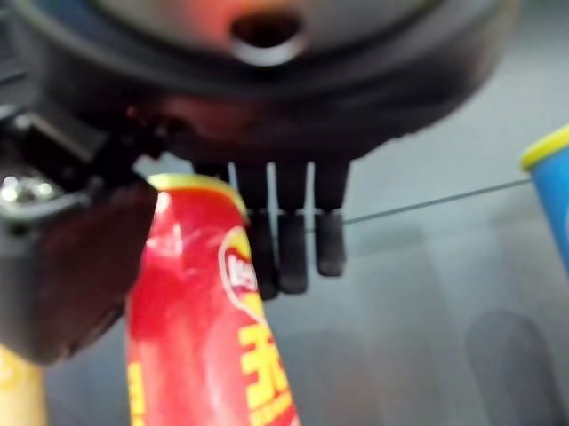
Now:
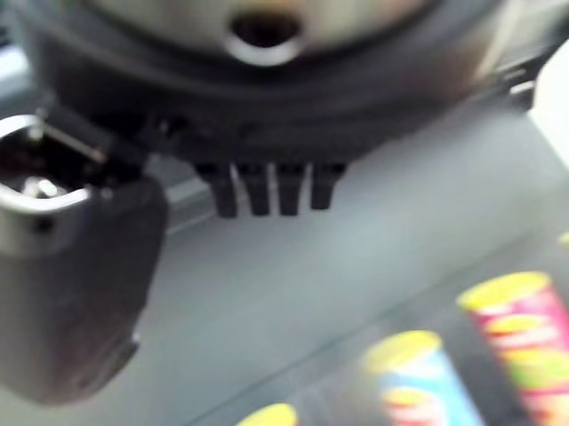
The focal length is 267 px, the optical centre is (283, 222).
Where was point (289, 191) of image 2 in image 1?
on the gripper
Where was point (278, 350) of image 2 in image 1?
hidden
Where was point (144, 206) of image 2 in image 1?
on the gripper
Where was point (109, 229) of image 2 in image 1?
on the gripper
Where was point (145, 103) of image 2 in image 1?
on the gripper
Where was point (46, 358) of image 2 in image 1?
on the gripper
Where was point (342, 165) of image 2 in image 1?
on the gripper
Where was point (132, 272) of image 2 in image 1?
on the gripper
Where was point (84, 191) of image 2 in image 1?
moved
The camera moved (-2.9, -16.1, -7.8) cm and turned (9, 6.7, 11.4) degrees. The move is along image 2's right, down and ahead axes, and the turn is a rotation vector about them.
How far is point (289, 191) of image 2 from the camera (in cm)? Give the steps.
Match in image 1: it moves with the camera, so can't triangulate
Estimated depth ≈ 10.3 cm
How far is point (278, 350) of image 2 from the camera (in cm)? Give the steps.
Match in image 1: hidden, so can't triangulate
Estimated depth ≈ 35.8 cm
